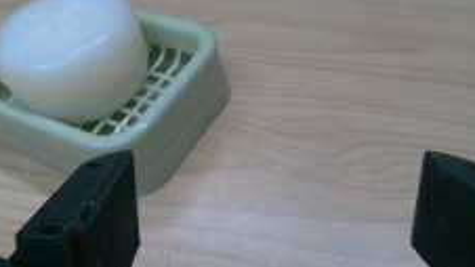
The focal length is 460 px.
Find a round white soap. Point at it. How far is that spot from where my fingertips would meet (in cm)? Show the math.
Where the fingertips would meet: at (274, 201), depth ≈ 11.2 cm
Round white soap: at (68, 43), depth ≈ 18.8 cm
Forward = object depth - fingertip depth = 18.8 - 11.2 = 7.6 cm
Right of the fingertips ≈ -7.9 cm
Down from the fingertips ≈ -6.0 cm
Straight-line distance = sqrt(forward^2 + right^2 + down^2) = sqrt(7.6^2 + (-7.9)^2 + (-6.0)^2) = 12.5 cm
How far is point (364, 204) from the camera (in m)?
0.182
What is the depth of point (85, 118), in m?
0.203
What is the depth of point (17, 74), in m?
0.189
